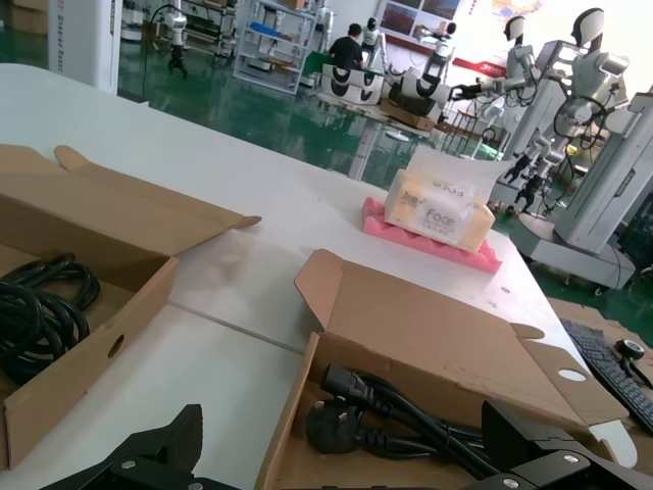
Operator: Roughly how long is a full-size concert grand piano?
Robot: About 2.7 metres (9 feet)
Operator: i need the depth for the spot @ (434, 219)
Answer in meters. Format: JSON
Robot: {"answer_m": 0.6}
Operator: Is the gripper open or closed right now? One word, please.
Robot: Open
Operator: Distance of the keyboard @ (612, 369) from the lens in meters? Format: JSON
Robot: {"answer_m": 1.2}
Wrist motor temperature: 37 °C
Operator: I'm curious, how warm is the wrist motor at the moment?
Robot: 37 °C
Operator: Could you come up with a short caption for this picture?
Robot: Boxed power cables in a robot workshop
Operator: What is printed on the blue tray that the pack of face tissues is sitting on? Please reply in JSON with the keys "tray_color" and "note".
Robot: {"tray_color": "pink", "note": "The tray under the tissue pack is pink, not blue, and no print can be made out on it."}
Operator: What distance is the surface at (515, 95) from the camera at in meters? Format: JSON
Robot: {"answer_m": 3.2}
